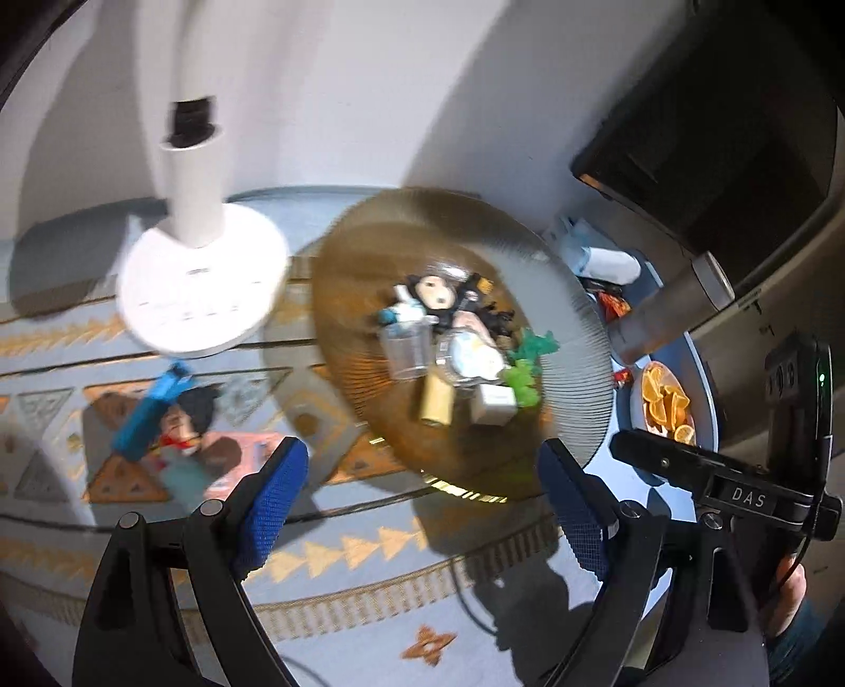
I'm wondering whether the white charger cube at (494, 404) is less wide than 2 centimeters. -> no
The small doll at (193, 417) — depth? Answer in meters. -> Roughly 0.164 meters.
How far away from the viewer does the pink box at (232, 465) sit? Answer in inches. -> 6.6 inches, roughly.
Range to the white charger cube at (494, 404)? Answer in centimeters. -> 25.0 centimeters.
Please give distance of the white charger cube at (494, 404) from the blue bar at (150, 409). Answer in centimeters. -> roughly 25.3 centimeters
